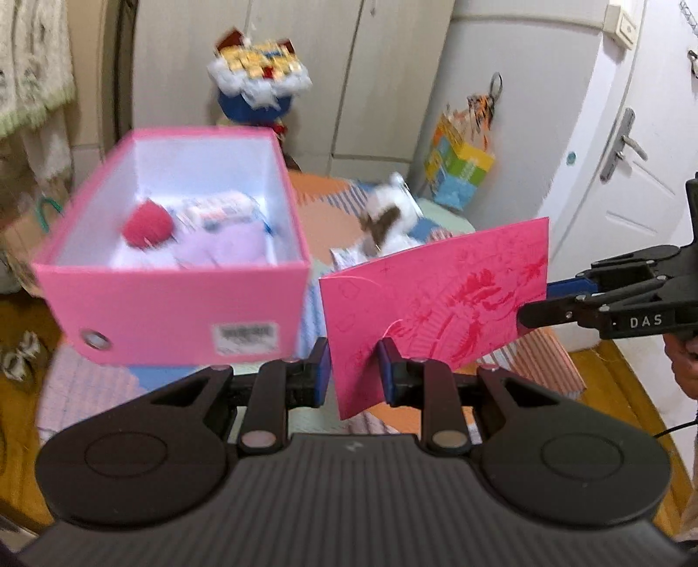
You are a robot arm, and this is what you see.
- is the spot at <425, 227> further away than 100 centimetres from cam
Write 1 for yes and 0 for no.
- 0
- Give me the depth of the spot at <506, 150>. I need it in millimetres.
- I'd estimate 787 millimetres.
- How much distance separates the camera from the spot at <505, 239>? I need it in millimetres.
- It's 189 millimetres away.
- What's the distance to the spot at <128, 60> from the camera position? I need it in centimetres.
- 68.6 centimetres.
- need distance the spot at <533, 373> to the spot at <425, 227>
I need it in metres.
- Around 0.291 metres, point to point.
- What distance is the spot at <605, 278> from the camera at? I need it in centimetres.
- I'd say 20.4 centimetres.
